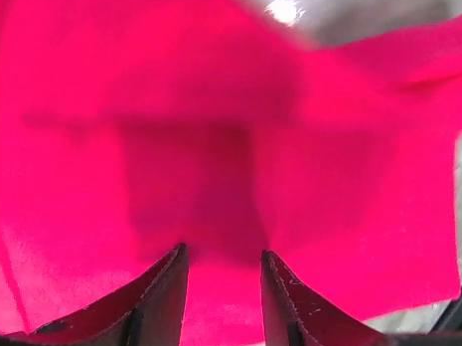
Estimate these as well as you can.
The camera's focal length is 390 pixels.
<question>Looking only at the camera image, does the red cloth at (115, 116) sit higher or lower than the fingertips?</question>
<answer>The red cloth at (115, 116) is higher in the camera image.</answer>
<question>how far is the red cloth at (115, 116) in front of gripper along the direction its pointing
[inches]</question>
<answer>About 0.8 in.</answer>
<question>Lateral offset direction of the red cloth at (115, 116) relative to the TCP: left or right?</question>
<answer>The red cloth at (115, 116)? left.</answer>
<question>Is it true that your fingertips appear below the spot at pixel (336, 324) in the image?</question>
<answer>No.</answer>
